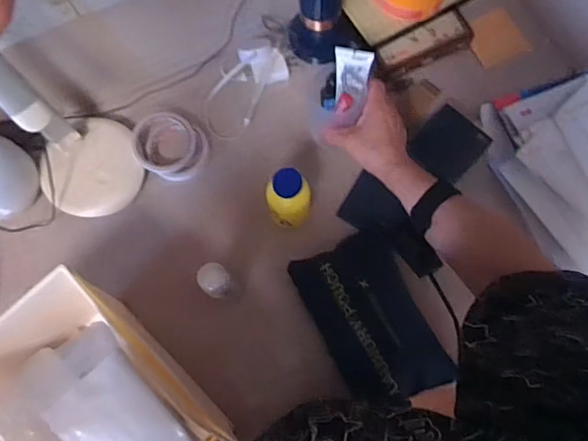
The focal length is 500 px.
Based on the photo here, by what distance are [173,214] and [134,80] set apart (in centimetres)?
21.3

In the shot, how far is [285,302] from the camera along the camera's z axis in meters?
0.674

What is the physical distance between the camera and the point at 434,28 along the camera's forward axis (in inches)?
30.10

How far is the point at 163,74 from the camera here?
2.439ft

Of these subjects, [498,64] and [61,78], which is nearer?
[61,78]

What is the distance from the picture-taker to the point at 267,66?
75.8cm

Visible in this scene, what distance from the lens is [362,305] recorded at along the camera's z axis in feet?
2.021

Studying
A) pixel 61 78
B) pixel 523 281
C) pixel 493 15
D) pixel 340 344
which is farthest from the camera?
pixel 493 15

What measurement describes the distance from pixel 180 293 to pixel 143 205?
141mm

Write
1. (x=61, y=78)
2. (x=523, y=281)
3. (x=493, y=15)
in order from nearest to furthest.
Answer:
(x=523, y=281), (x=61, y=78), (x=493, y=15)

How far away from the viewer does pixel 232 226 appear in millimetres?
732

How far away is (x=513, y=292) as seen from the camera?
39.1 centimetres

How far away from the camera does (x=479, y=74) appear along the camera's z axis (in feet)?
2.509

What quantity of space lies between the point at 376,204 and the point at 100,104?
45.2 centimetres

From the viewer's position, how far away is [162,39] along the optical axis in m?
0.698

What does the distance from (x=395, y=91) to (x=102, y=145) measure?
0.442m

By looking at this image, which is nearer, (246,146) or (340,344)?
(340,344)

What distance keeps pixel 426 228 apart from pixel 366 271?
115mm

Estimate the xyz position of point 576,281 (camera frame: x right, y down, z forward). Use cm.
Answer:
(22.6, 4.9, 39.8)

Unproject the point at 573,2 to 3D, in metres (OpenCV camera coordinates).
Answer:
(0.410, -0.320, 0.729)

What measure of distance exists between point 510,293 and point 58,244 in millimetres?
604

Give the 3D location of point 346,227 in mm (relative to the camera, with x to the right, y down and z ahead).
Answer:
(75, 10, 702)

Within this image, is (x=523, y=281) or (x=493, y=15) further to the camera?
(x=493, y=15)
